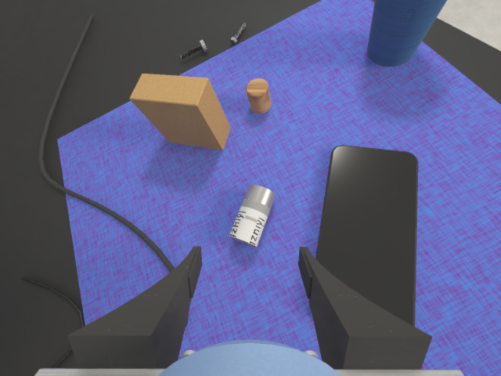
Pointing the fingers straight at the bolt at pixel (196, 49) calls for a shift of 2.8 in to the left and 5.7 in up.
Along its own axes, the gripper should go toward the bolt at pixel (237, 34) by 0.7 in to the left and 6.4 in up.
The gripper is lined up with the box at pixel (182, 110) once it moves 2.3 in to the left and 3.0 in up.
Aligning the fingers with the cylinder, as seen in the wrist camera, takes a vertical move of 3.5 in up.
